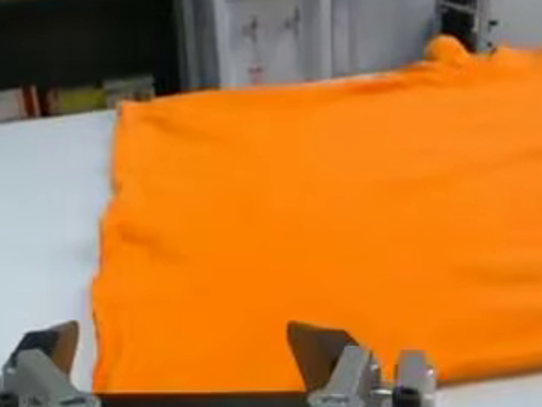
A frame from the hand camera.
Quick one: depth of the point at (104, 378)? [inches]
9.7 inches
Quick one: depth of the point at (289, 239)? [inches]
14.0 inches
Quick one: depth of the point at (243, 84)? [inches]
62.0 inches
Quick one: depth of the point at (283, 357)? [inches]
10.3 inches
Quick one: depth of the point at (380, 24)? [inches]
77.3 inches
